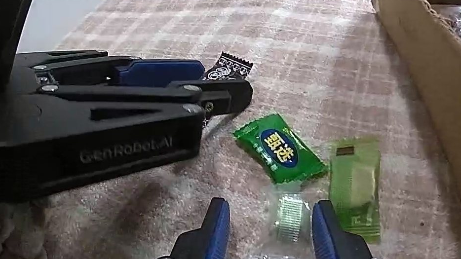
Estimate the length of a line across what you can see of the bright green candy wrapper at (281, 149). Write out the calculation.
Actual span ≈ 2.2 cm
Edge pixels: (263, 166), (297, 136)
Span in pixels = √((297 − 263)² + (166 − 136)²) = 45 px
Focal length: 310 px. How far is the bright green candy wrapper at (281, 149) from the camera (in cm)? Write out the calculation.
Depth = focal length × actual span / span in pixels = 310 × 2.2 / 45 = 15.2 cm
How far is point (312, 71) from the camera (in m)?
0.182
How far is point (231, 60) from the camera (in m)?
0.185
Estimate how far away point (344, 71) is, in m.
0.178
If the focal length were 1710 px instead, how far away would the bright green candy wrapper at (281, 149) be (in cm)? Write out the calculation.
Depth = focal length × actual span / span in pixels = 1710 × 2.2 / 45 = 83.6 cm
